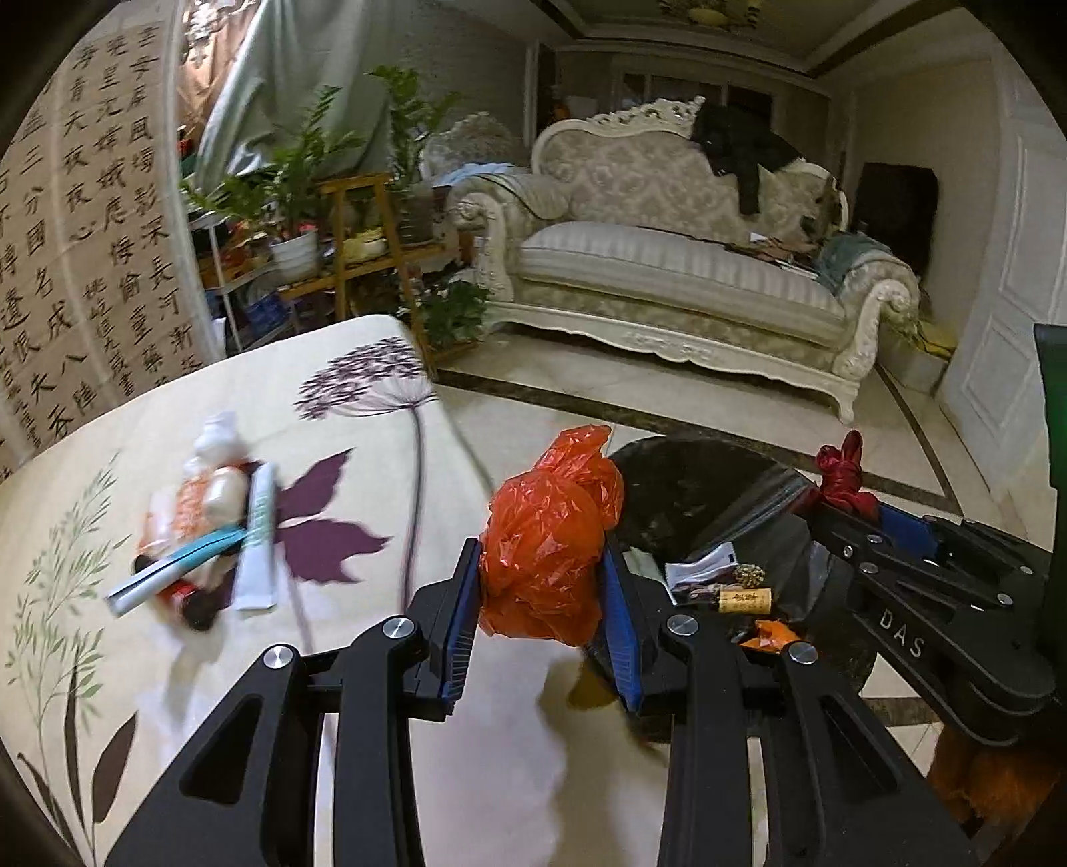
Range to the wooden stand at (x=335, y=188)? roughly 849 mm
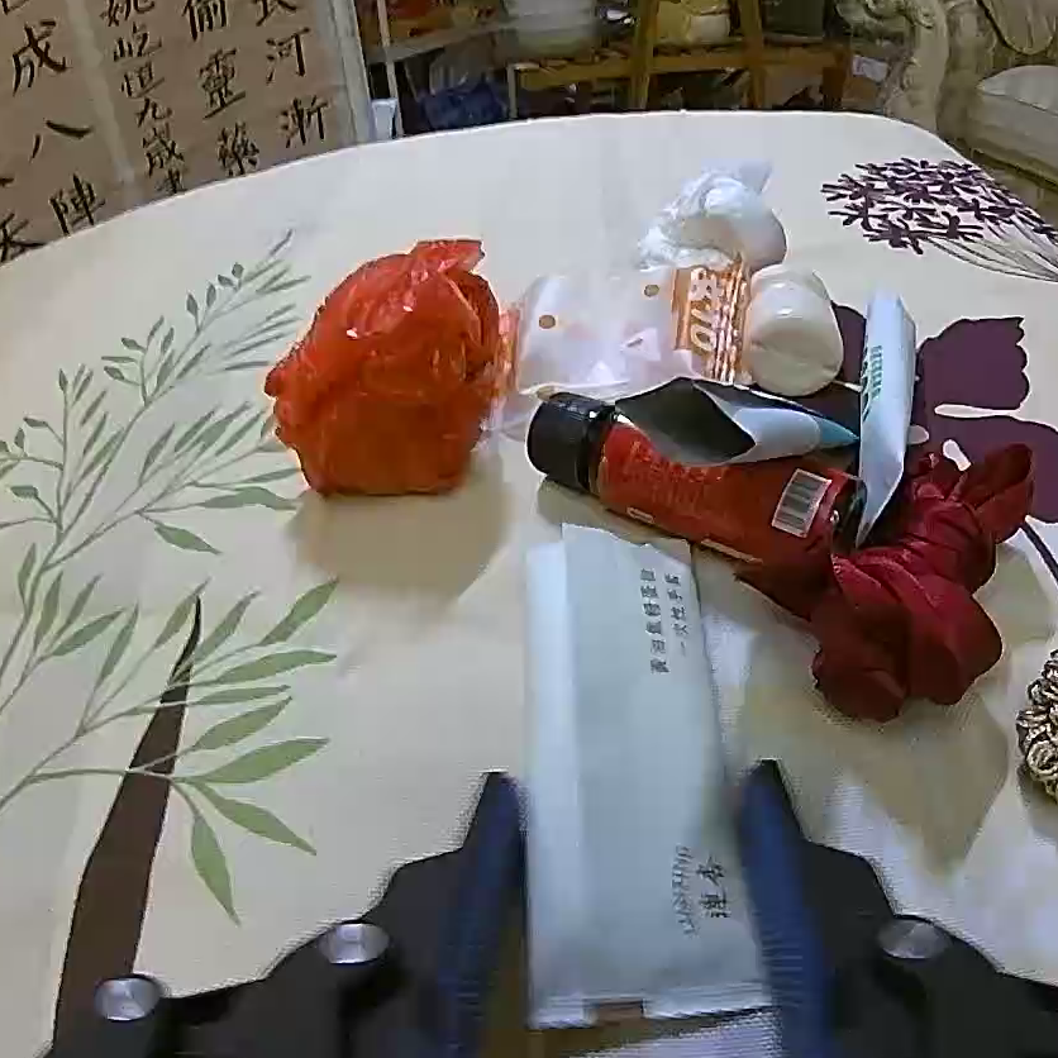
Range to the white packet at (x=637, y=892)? roughly 109 mm
